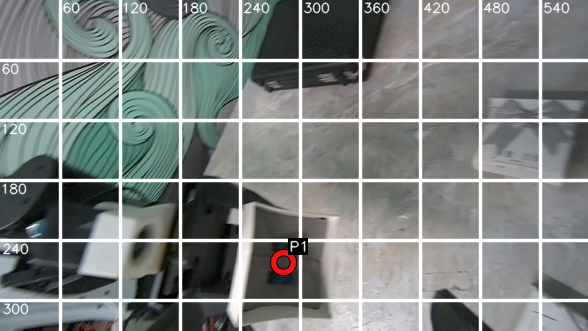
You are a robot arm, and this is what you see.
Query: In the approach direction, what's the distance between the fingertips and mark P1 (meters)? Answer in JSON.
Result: {"value_m": 0.074}
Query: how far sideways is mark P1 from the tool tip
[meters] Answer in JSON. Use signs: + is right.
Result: {"right_m": -0.024}
